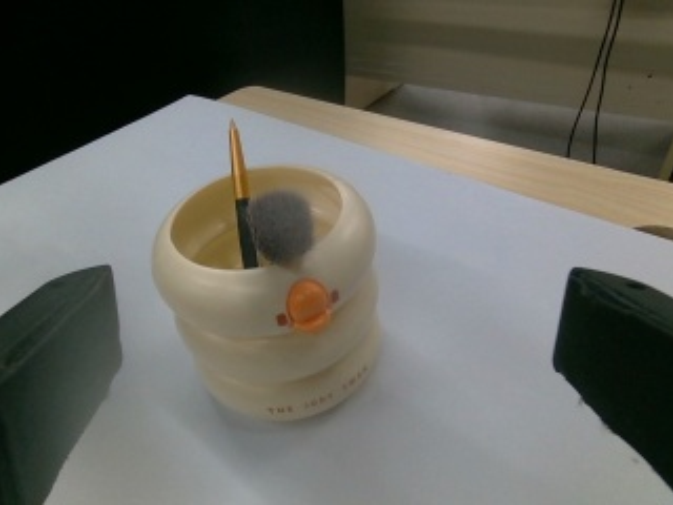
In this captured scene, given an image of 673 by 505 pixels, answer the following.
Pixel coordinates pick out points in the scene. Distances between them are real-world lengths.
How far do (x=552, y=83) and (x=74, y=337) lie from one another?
5.038ft

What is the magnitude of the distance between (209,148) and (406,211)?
23.7 cm

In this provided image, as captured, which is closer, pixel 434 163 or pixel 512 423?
pixel 512 423

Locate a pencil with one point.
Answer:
[238, 175]

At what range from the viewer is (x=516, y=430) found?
22.0cm

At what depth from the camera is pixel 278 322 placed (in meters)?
0.174

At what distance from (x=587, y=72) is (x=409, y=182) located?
1.178 metres

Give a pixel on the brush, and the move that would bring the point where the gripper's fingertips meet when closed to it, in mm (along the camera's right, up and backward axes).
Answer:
(280, 226), offset (-17, 15, -39)

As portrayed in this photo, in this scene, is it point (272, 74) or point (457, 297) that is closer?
point (457, 297)

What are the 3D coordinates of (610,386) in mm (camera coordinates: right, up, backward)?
(46, -23, -82)

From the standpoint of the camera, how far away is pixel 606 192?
0.384 metres

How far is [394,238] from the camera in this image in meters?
0.333

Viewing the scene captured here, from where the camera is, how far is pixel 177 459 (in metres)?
0.218

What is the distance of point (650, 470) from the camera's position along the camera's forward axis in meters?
0.203

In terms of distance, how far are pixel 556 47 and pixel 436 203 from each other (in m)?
1.202

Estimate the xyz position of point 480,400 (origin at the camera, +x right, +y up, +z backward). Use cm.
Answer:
(7.0, -7.3, -23.2)

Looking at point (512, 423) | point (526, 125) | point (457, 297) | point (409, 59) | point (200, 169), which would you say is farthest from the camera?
point (526, 125)

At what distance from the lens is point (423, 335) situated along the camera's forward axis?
0.871 ft

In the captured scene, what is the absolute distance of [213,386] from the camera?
227 mm
